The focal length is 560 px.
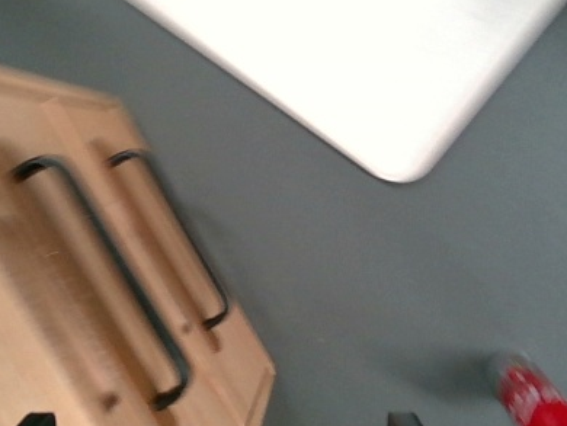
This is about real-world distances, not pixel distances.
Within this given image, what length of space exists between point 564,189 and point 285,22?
1.054ft

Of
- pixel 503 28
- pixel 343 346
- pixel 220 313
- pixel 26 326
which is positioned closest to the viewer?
pixel 26 326

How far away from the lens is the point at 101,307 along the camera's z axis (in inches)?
12.89

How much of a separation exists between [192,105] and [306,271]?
8.34 inches

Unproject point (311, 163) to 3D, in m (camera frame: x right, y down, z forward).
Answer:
(0.029, -0.050, 0.584)

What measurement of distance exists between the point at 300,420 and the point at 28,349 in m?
0.42

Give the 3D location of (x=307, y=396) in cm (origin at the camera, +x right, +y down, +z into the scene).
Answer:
(2.6, 20.3, 61.5)

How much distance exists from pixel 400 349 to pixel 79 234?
379 mm

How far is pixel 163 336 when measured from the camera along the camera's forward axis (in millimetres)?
334

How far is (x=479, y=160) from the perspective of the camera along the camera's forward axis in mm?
569

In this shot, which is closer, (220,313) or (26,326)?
(26,326)

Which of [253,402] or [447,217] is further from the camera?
[447,217]

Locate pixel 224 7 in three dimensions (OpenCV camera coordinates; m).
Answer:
(-0.060, -0.207, 0.571)

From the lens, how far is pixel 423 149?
1.878 feet

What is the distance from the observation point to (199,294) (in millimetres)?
504

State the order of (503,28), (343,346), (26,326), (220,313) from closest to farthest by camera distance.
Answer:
(26,326) → (220,313) → (503,28) → (343,346)

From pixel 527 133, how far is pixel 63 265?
0.45m

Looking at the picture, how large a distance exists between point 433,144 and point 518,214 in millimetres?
109

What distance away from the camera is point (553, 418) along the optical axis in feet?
1.56

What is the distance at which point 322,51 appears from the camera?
1.866ft

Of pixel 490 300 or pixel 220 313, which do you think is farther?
pixel 490 300

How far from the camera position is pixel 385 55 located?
0.56 m

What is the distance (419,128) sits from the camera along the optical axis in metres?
0.57
